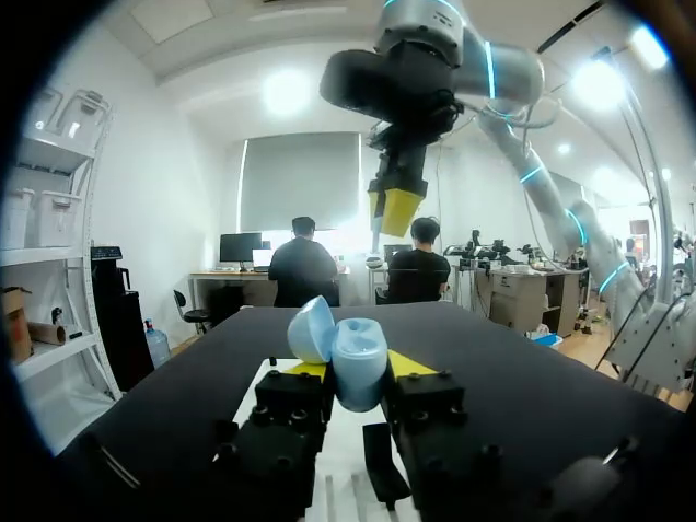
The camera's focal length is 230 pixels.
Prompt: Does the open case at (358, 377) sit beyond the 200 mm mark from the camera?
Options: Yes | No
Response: No

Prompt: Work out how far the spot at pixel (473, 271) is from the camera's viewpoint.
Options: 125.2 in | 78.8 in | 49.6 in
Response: 78.8 in

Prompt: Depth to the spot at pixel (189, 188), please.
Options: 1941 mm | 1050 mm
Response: 1941 mm

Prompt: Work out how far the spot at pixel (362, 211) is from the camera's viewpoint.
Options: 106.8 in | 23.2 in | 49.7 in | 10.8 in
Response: 106.8 in

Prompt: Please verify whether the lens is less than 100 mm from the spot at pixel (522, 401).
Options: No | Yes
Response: No

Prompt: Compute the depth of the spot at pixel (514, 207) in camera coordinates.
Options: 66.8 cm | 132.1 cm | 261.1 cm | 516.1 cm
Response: 261.1 cm

